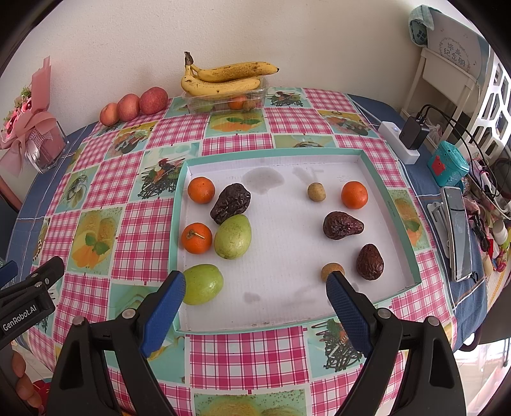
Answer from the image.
Prompt: Please determine how far apart the white tray at (274, 286) and the dark wrinkled fruit at (233, 201) are. Round it.
Response: Roughly 11 cm.

Prompt: gripper aperture needed for the green fruit at (233, 237)? Round it.
Response: Roughly 4 cm.

Prompt: Compare the dark wrinkled fruit at (233, 201) with the green fruit at (233, 237): which one is closer to the camera?
Response: The green fruit.

